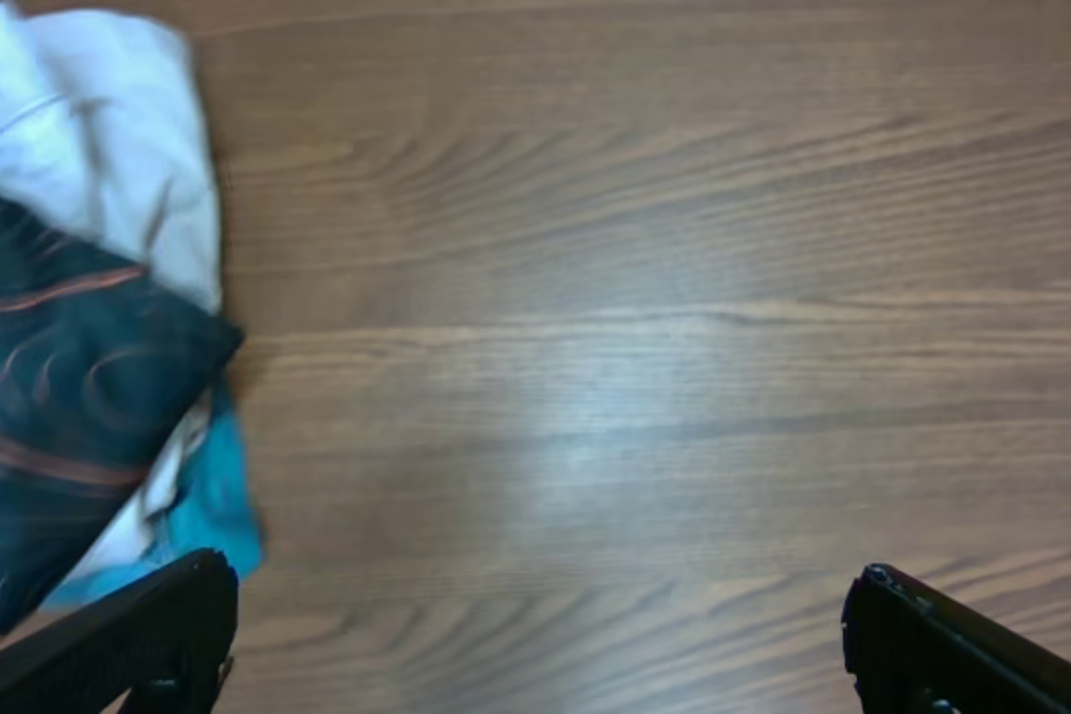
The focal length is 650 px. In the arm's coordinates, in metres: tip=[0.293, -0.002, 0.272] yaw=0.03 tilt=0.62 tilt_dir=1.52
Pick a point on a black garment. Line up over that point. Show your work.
Black garment: pixel (64, 357)
Spot straight below the gripper: (514, 496)
Offset right in the image ~ -0.184 m
Offset up in the image ~ 0.058 m
Image right, in the arm's axes = (cos(yaw), sin(yaw)) = (cos(0.03), sin(0.03)) = (1.000, 0.030)
Image up, in the arm's axes = (-sin(yaw), cos(yaw)) = (-0.030, 1.000)
Move = offset right * image right + offset up * image up = -0.184 * (1.000, 0.030) + 0.058 * (-0.030, 1.000) = (-0.186, 0.052) m
Target = tip + move = (0.293, -0.002) + (-0.186, 0.052) = (0.107, 0.050) m
Distance to move = sqrt((-0.186)**2 + 0.052**2) = 0.193 m
Lined up before the move (within 0.02 m)? 0.193 >= 0.02, so no
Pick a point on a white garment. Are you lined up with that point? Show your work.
White garment: pixel (52, 96)
Spot straight below the gripper: (514, 496)
Offset right in the image ~ -0.220 m
Offset up in the image ~ 0.184 m
Image right, in the arm's axes = (cos(yaw), sin(yaw)) = (cos(0.03), sin(0.03)) = (1.000, 0.030)
Image up, in the arm's axes = (-sin(yaw), cos(yaw)) = (-0.030, 1.000)
Move = offset right * image right + offset up * image up = -0.220 * (1.000, 0.030) + 0.184 * (-0.030, 1.000) = (-0.226, 0.177) m
Target = tip + move = (0.293, -0.002) + (-0.226, 0.177) = (0.067, 0.175) m
Distance to move = sqrt((-0.226)**2 + 0.177**2) = 0.287 m
Lined up (within 0.02 m)? 0.287 >= 0.02, so no
